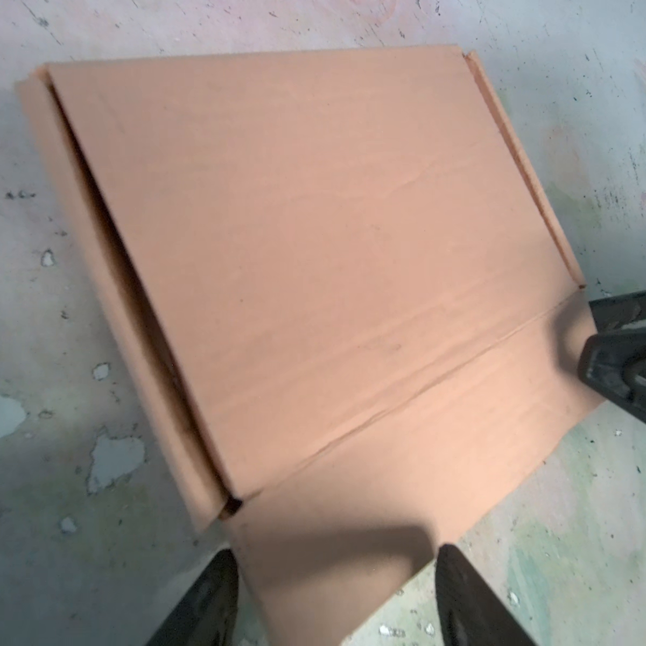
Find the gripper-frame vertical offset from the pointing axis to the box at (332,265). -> 6.2 cm up.
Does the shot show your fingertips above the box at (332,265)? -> No.
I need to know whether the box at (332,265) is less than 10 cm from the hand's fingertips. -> Yes.
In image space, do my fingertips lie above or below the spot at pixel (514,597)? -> Above.
